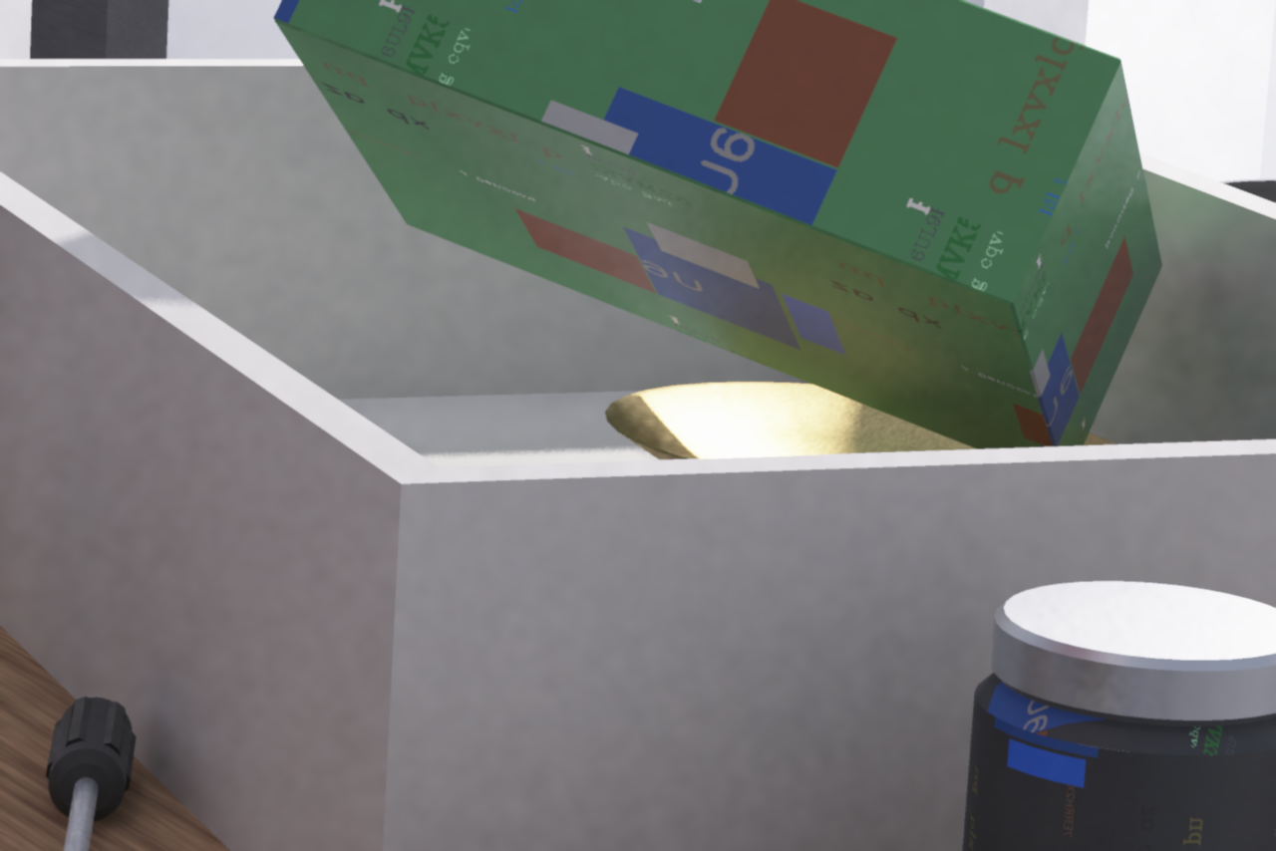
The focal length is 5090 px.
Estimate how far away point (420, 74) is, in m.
1.452
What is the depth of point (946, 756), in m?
1.210
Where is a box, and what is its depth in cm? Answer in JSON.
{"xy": [780, 182], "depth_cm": 142.6}
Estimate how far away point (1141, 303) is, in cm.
159.1
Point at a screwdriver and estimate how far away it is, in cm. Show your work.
Position in the image: (90, 765)
Edge pixels: (47, 769), (130, 780)
Apparent size = √((130 - 47)² + (780 - 769)²) = 84 px
Real size ≈ 2.1 cm
Distance from the camera = focal length · real size / apparent size = 5090 · 2.1 / 84 = 127.2 cm
